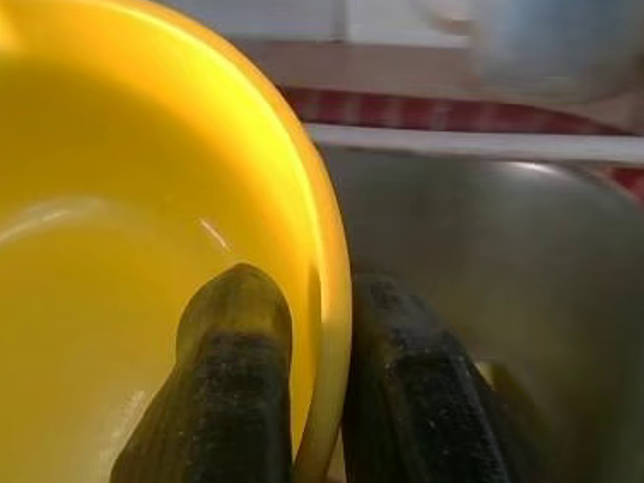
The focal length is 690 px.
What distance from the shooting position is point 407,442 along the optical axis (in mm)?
64

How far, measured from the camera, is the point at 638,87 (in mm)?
268

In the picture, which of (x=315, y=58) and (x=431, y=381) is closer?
(x=431, y=381)

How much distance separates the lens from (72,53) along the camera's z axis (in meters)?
0.124

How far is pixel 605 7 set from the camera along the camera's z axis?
25.9 cm

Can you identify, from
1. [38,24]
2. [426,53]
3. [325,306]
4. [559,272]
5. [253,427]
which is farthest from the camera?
[426,53]

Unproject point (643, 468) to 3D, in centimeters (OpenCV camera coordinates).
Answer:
(6.8, 4.9, 15.2)

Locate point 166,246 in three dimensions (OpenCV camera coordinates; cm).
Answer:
(-3.2, 0.1, 13.8)

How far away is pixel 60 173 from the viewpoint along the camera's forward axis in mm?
143

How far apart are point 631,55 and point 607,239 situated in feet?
0.249

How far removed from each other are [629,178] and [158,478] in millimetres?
221

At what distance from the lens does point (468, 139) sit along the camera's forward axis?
0.883 ft

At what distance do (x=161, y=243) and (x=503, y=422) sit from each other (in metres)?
0.089

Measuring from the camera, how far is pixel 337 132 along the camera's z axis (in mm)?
294

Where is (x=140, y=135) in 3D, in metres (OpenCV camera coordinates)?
(-0.035, -0.020, 0.130)

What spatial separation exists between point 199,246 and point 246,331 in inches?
2.56

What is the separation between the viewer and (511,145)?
26.2 centimetres

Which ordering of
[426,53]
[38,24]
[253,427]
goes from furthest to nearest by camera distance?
[426,53] → [38,24] → [253,427]

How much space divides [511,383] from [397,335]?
0.868 ft

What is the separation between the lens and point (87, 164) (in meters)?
0.140

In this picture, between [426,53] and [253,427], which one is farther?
[426,53]

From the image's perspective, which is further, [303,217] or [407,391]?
[303,217]

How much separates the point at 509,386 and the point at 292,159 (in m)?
0.261
